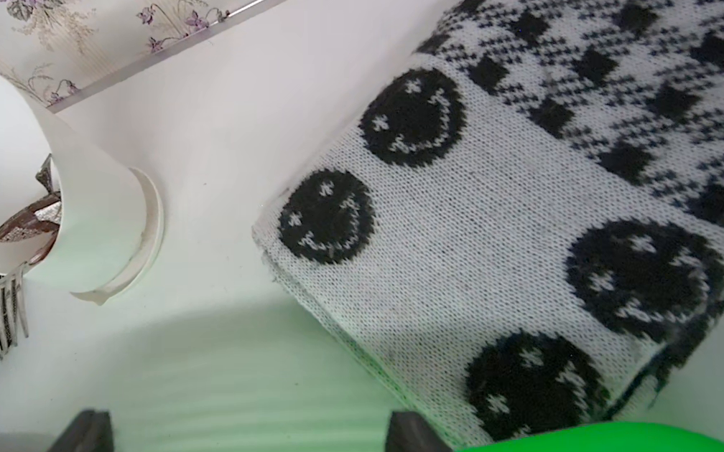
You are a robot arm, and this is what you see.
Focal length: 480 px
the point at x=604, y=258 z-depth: 11 inches
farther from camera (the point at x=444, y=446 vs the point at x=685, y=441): The point at x=685, y=441
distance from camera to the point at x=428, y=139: 13 inches
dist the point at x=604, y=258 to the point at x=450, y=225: 3 inches
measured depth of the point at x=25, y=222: 12 inches
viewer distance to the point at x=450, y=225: 12 inches
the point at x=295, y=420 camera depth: 13 inches
